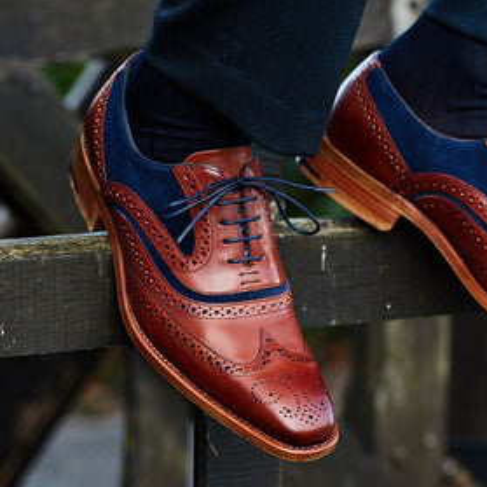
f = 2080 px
Would you mind estimating how wide the burgundy leather brogue shoe at (203,280) is?
0.10 metres

What depth would a depth sensor at the camera report for the lace knot at (241,201)?
1.28 metres

Actual length of the lace knot at (241,201), please.
0.10 metres

How far off is the burgundy leather brogue shoe at (203,280) from whoever took this picture?
1.26 metres

